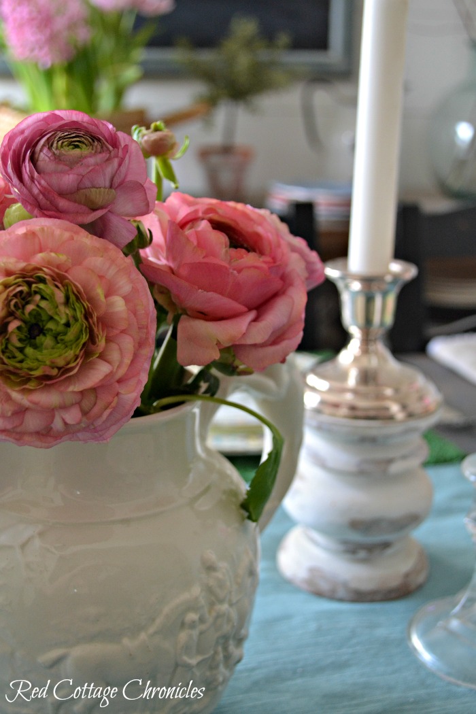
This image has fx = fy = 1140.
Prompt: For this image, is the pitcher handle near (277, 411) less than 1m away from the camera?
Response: yes

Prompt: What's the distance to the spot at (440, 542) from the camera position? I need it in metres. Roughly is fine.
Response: about 0.69m

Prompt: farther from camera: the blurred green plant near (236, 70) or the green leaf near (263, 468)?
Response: the blurred green plant

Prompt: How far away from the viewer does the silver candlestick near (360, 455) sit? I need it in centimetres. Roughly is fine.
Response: about 64cm

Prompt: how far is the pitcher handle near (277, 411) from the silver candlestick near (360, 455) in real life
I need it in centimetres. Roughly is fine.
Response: about 10cm

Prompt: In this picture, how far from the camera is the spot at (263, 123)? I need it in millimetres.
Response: about 1744mm

